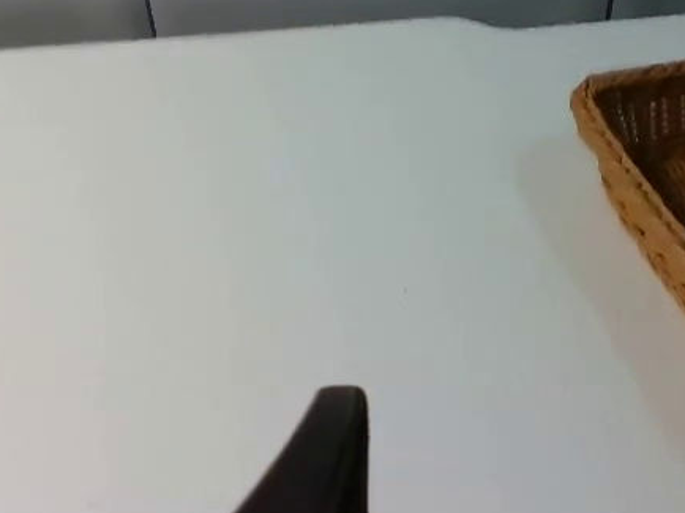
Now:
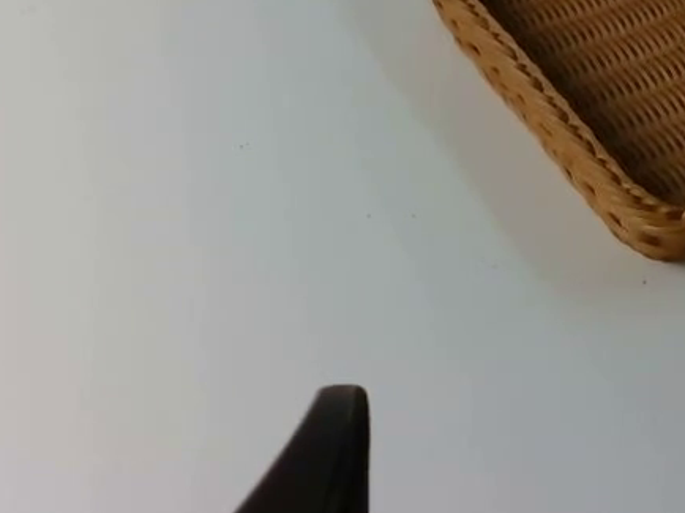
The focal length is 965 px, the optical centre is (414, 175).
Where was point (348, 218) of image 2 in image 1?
[502, 379]
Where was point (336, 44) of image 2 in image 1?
[506, 210]
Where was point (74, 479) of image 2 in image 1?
out of view
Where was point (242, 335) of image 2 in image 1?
[390, 477]
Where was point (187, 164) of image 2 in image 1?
[356, 303]
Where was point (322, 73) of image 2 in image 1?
[490, 235]
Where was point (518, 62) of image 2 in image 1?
out of view
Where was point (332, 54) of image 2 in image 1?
[501, 218]
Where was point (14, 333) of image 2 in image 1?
[182, 438]
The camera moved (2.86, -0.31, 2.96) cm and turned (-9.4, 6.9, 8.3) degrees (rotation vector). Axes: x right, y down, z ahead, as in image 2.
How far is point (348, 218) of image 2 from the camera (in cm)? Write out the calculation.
Same point in image 1: (502, 379)
Lens distortion: small
Without the rotation = (502, 379) rotated by (9.4, -6.9, -8.3) degrees = (402, 211)
Disparity in x = 402 - 348 = 54 px
Pixels from centre = 402 - 414 = -12 px
Depth = (focal length * move right - pixels from centre * move ahead) / disparity = (965 * 2.86 - (-12) * 2.96) / 54 = (2759.9 - (-35.52)) / 54 = 2795.42 / 54 = 51.8 cm
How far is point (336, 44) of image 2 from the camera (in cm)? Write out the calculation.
Same point in image 1: (506, 210)
Lens distortion: small
Without the rotation = (506, 210) rotated by (9.4, -6.9, -8.3) degrees = (383, 46)
Disparity in x = 383 - 336 = 47 px
Pixels from centre = 383 - 414 = -31 px
Depth = (focal length * move right - pixels from centre * move ahead) / disparity = (965 * 2.86 - (-31) * 2.96) / 47 = (2759.9 - (-91.76)) / 47 = 2851.66 / 47 = 60.7 cm
